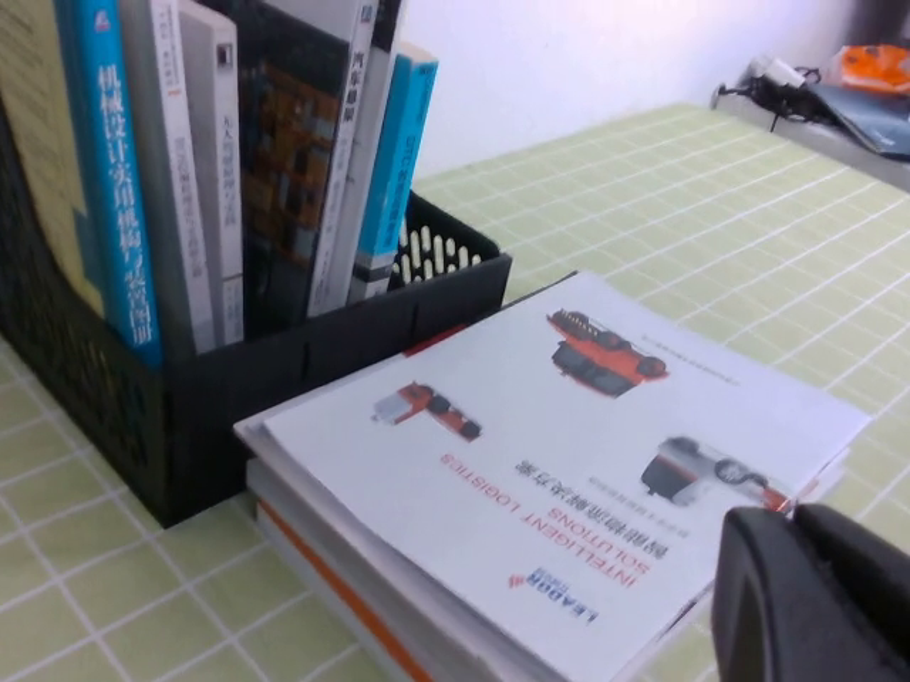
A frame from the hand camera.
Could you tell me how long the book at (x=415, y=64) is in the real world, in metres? 0.141 m.
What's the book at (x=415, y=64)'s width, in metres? 0.022 m.
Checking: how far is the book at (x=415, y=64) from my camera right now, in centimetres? 42.8 cm.
